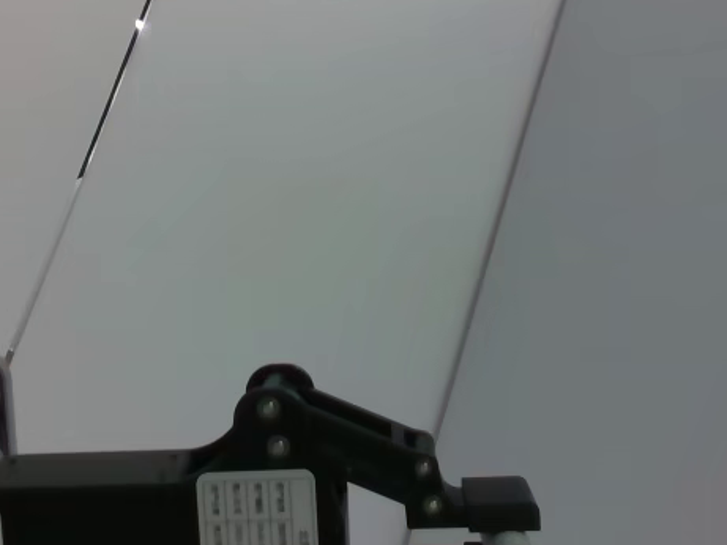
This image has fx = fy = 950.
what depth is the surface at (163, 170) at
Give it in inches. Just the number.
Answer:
28.8
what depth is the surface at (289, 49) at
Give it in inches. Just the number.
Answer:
30.6
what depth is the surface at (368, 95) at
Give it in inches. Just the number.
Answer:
31.7
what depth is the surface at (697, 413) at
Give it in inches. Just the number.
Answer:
24.2
